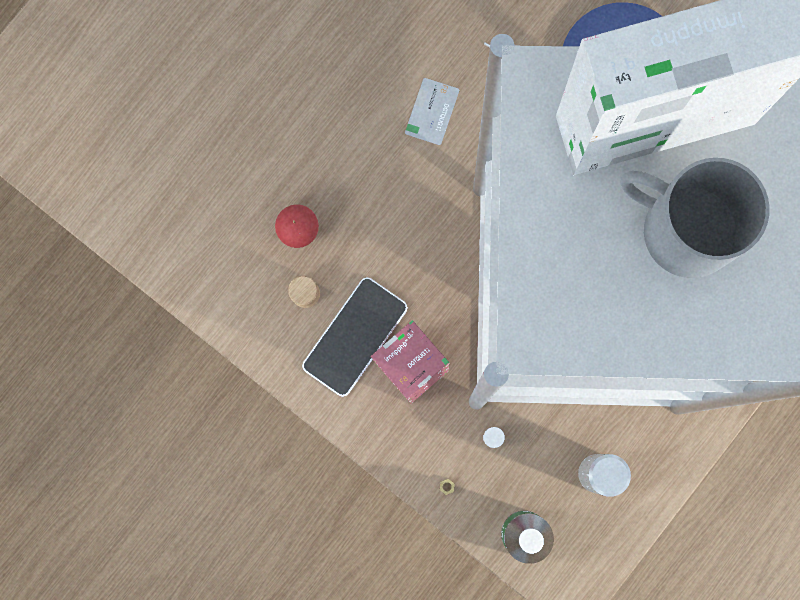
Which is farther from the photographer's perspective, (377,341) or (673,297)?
(377,341)

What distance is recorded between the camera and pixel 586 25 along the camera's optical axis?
1824 mm

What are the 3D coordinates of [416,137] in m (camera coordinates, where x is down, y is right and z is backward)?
(-0.229, 0.023, -1.825)

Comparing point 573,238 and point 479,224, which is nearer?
point 573,238

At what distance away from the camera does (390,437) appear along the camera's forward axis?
1.779 m

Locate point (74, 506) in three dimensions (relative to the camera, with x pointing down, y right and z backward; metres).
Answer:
(0.400, -0.630, -2.506)

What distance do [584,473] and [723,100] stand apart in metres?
0.770

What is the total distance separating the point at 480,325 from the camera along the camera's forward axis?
70.31 inches

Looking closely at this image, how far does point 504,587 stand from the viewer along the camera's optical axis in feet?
8.078

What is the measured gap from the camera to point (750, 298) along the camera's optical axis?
44.82 inches

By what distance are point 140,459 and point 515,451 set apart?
0.999 meters

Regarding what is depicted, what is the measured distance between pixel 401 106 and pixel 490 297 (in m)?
0.552

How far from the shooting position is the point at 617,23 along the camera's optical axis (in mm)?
1827

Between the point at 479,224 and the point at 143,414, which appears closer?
the point at 479,224

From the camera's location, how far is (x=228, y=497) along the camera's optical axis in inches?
98.36

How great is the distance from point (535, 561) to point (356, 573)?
0.883m

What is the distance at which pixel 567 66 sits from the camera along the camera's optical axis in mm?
1168
